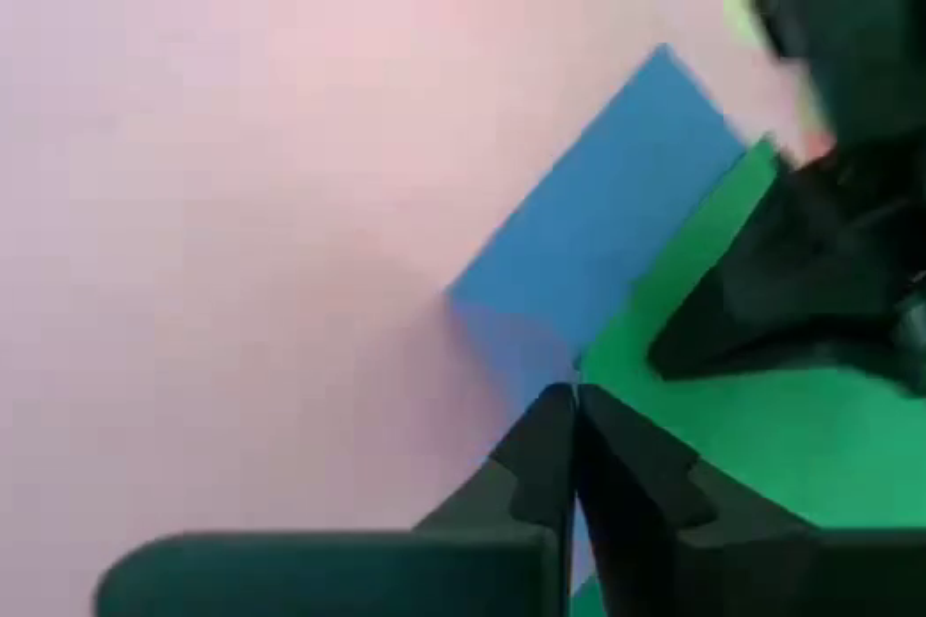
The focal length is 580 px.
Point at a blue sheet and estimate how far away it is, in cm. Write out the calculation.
Pixel: (582, 267)
Opposite edges: (538, 185), (642, 271)
Span in pixels = √((642 - 538)² + (271 - 185)²) = 135 px
Real span ≈ 4.8 cm
Depth = focal length · real span / span in pixels = 580 · 4.8 / 135 = 20.6 cm
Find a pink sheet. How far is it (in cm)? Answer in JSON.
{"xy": [187, 214], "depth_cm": 14.5}
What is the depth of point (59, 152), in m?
0.133
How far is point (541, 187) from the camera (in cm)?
19.8
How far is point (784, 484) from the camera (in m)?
0.223
